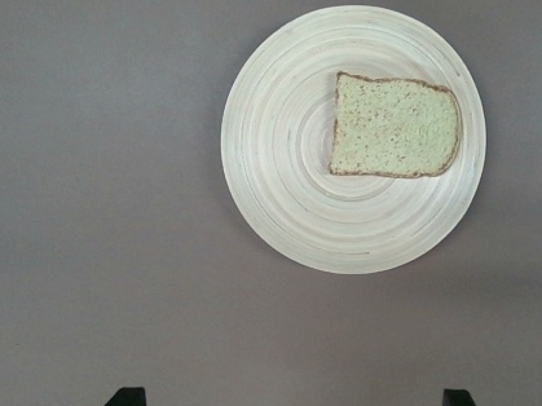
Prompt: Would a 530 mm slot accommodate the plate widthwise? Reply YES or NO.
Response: YES.

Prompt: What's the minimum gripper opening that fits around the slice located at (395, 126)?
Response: Around 140 mm.

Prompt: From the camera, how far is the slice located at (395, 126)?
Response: Around 570 mm.

